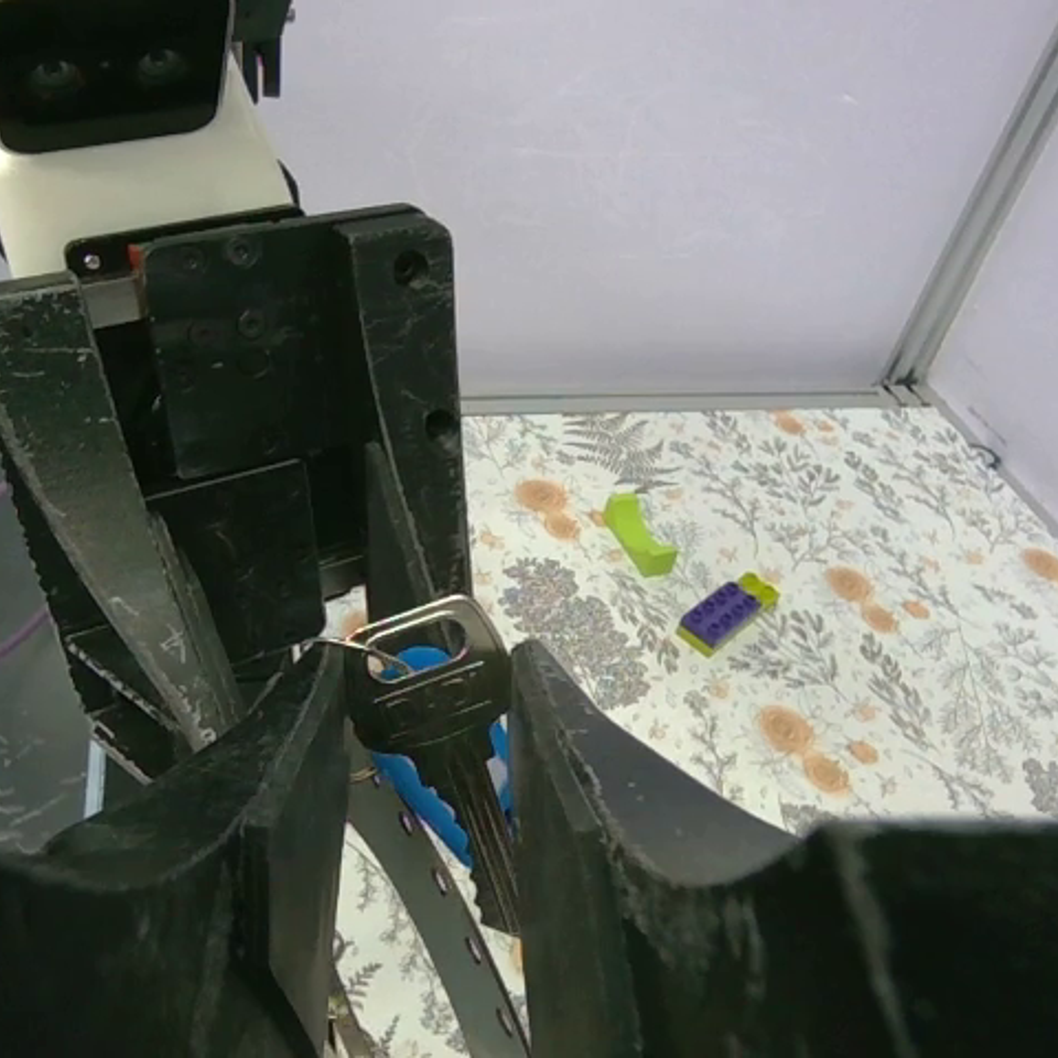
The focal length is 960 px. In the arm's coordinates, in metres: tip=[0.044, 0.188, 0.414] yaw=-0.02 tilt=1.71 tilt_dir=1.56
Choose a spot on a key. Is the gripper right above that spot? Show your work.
Key: pixel (428, 710)
Where the gripper would land: (427, 673)
Offset right in the image ~ 0.001 m
Offset up in the image ~ -0.005 m
Image right, in the arm's axes = (cos(yaw), sin(yaw)) = (cos(-0.02), sin(-0.02)) = (1.000, -0.020)
Image up, in the arm's axes = (-sin(yaw), cos(yaw)) = (0.020, 1.000)
Move = offset right * image right + offset up * image up = 0.001 * (1.000, -0.020) + (-0.005) * (0.020, 1.000) = (0.001, -0.005) m
New position = tip + move = (0.044, 0.188) + (0.001, -0.005) = (0.045, 0.183) m
Length of the move = sqrt(0.001**2 + (-0.005)**2) = 0.005 m
Lined up (within 0.02 m)? 0.005 < 0.02, so yes
